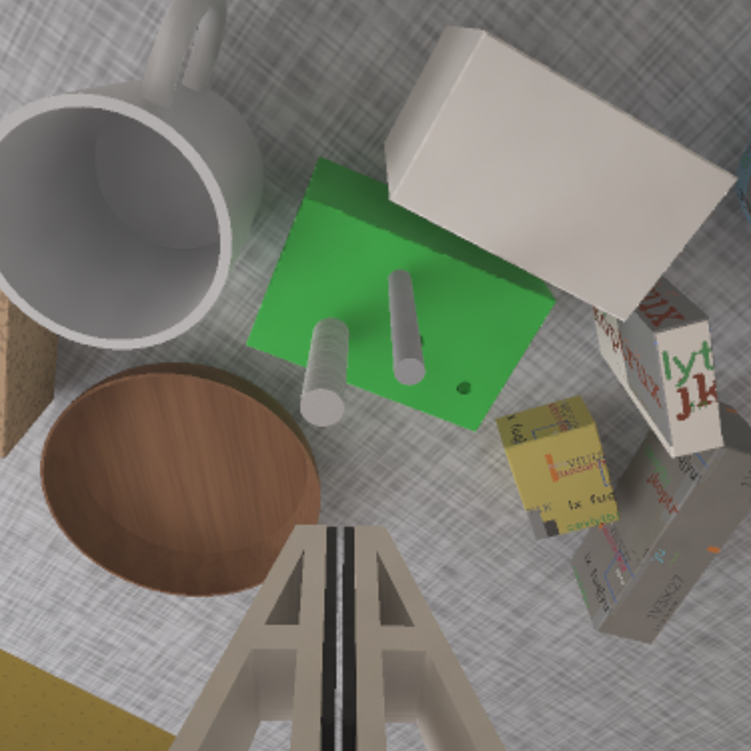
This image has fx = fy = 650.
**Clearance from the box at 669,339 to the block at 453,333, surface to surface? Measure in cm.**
3.1 cm.

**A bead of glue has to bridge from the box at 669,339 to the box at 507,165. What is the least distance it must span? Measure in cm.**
1.8 cm.

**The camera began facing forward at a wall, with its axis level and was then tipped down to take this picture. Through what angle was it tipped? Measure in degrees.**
60°.

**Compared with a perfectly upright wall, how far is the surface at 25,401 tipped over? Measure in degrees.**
0°.

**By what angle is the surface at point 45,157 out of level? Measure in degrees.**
88°.

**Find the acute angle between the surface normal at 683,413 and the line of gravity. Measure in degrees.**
0°.

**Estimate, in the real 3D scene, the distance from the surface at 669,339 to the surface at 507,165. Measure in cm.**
9.2 cm.

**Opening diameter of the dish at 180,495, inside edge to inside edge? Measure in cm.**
14.5 cm.

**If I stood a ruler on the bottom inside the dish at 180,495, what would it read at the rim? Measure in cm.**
2.4 cm.

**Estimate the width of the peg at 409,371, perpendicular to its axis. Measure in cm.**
0.9 cm.

